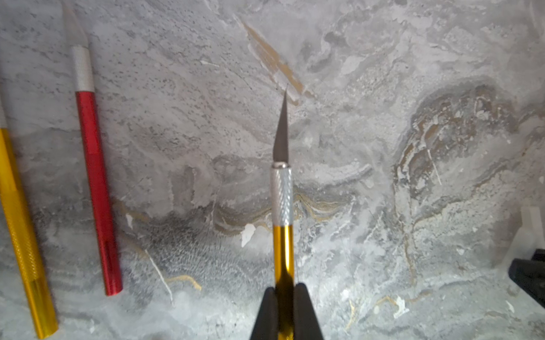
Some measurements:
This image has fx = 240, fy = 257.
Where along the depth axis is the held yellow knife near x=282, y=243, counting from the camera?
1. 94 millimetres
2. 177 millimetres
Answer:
1
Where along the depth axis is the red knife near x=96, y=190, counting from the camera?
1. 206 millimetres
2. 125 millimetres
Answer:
2
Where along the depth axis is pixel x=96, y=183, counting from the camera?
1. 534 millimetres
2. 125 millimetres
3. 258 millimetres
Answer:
2
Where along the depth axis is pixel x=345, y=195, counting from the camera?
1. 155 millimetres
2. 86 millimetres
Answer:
1
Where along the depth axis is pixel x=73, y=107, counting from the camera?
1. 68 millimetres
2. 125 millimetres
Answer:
2
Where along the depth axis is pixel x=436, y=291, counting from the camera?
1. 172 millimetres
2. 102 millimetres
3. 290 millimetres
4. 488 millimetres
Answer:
1
